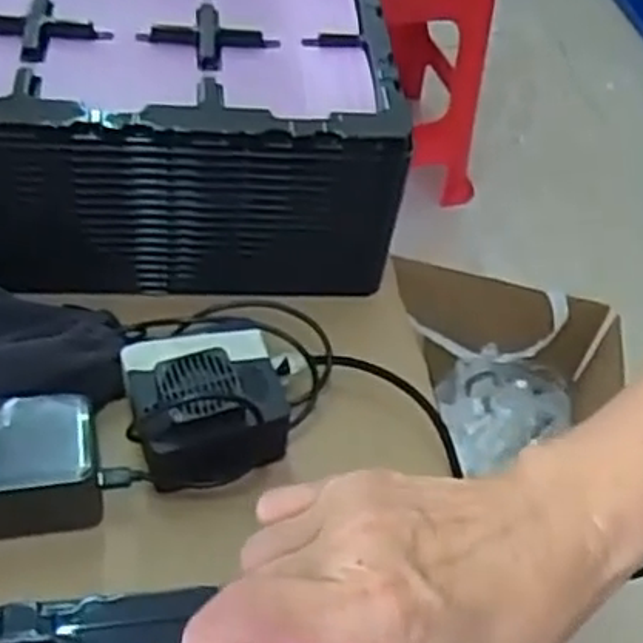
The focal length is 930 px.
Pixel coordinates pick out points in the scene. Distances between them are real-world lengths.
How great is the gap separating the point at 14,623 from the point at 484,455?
2.260ft

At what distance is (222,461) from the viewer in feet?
1.61

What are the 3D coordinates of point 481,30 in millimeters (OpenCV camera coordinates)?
(273, -497, 1585)

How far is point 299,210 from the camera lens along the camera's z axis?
1.815 feet

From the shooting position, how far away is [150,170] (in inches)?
20.37

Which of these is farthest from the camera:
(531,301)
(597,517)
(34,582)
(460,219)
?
(460,219)

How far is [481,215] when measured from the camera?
6.187ft

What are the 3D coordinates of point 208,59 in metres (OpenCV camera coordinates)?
(-0.068, -0.158, 0.551)

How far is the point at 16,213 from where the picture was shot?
1.752 feet

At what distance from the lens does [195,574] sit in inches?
19.54

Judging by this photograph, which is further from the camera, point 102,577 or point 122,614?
point 102,577

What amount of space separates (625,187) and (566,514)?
5.589ft

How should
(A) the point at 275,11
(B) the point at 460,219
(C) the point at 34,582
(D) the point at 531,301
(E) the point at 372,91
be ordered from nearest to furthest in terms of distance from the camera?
1. (C) the point at 34,582
2. (E) the point at 372,91
3. (A) the point at 275,11
4. (D) the point at 531,301
5. (B) the point at 460,219

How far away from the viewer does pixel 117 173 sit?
516 millimetres

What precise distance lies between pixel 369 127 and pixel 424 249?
1407 mm

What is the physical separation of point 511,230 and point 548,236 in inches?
3.10

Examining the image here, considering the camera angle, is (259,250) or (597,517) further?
(259,250)

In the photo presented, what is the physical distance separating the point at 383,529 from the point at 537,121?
70.97 inches

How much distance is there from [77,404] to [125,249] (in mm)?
126

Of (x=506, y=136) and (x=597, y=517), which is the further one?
(x=506, y=136)

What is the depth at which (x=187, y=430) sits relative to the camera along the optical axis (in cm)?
47.2

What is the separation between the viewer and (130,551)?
0.49 metres

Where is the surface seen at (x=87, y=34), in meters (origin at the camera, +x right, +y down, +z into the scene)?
(-0.145, -0.178, 0.562)
